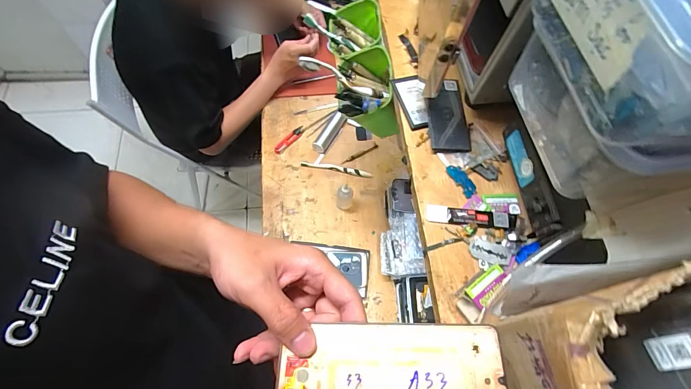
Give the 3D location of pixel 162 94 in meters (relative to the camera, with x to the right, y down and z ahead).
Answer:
(-0.416, -0.226, 0.775)

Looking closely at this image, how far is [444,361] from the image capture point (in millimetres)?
233

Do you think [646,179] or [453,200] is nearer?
[646,179]

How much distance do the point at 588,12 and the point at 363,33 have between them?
432mm

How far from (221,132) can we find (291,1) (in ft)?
1.365

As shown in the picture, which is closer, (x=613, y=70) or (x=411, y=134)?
(x=613, y=70)

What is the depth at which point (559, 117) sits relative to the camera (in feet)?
0.923

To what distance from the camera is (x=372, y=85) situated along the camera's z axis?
549mm

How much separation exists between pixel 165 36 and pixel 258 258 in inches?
26.41

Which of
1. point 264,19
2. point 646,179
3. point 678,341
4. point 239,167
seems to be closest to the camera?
point 678,341

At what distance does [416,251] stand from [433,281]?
0.276 metres

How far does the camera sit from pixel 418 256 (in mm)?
626

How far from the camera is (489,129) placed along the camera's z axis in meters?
0.433

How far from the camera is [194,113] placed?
2.584 feet

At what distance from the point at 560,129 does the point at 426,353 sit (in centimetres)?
21.6

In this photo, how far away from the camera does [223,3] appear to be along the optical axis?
1014 millimetres

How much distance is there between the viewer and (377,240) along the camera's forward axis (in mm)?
772

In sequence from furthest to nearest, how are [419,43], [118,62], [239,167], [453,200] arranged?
[239,167] > [118,62] > [419,43] > [453,200]

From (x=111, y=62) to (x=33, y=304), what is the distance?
2.719ft

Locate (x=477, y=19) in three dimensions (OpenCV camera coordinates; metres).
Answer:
(0.154, -0.204, 0.400)

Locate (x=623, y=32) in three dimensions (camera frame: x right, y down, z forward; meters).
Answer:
(0.148, -0.086, 0.182)

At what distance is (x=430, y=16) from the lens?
0.494 meters
